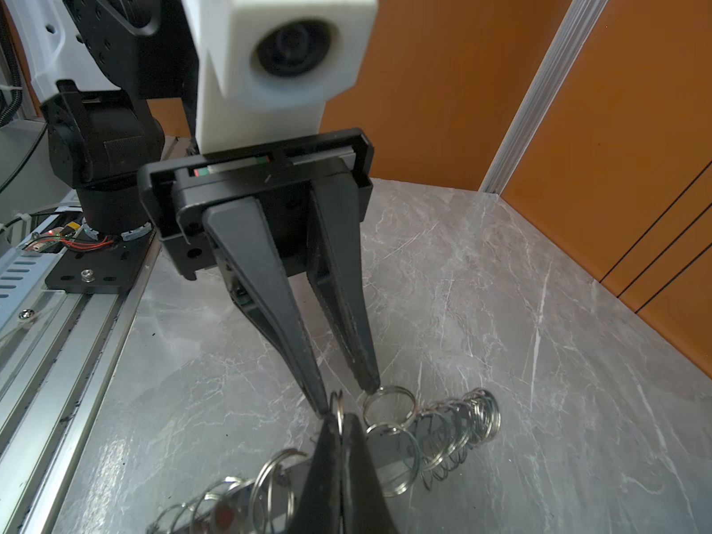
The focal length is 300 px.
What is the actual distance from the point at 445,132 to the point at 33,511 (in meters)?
0.80

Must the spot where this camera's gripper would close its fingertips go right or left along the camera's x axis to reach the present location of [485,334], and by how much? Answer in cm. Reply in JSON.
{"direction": "right", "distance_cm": 16.5}

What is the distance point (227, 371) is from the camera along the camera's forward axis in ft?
0.85

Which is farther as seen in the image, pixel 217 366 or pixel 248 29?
pixel 217 366

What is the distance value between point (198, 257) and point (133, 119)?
0.22 metres

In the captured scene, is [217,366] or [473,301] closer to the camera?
[217,366]

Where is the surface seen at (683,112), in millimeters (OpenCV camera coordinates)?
(510, -227, 488)

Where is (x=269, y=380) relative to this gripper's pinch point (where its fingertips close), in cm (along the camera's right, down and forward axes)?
(-7.1, 4.6, 16.9)

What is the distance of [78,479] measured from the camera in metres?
0.18

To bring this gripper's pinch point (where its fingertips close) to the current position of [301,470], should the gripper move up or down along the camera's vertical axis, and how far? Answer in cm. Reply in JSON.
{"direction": "down", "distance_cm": 4.3}

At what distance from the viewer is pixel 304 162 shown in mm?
135

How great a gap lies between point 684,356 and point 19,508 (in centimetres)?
72.1

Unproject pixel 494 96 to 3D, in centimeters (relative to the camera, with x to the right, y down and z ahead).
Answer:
(31.1, -36.4, 68.5)

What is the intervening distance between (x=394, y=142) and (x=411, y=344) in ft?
1.62

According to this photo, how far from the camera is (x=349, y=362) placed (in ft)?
0.42

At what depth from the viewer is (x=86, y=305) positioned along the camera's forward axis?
272 mm

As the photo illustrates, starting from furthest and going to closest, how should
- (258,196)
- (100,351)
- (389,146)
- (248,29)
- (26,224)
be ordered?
(389,146)
(26,224)
(100,351)
(258,196)
(248,29)

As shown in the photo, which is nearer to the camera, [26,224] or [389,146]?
[26,224]

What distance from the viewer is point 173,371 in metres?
0.25

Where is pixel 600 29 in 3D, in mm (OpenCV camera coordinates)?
(474, -434, 595)

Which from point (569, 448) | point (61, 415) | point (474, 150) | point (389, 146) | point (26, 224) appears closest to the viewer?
point (61, 415)

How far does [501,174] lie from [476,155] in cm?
8.9

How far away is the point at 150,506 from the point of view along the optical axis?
0.18 m

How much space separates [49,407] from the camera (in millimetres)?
209

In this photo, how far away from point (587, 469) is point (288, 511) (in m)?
0.29

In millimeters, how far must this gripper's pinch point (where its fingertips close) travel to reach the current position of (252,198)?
83

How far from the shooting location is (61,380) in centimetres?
22.3
